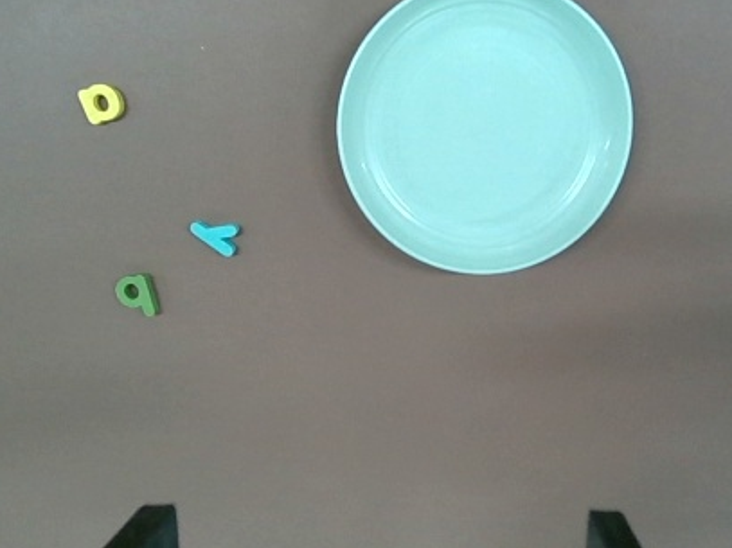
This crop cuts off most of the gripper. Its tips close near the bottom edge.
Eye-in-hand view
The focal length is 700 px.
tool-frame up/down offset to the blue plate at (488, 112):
up by 13 centimeters
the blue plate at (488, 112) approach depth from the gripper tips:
34 centimeters
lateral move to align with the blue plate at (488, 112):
right by 5 centimeters
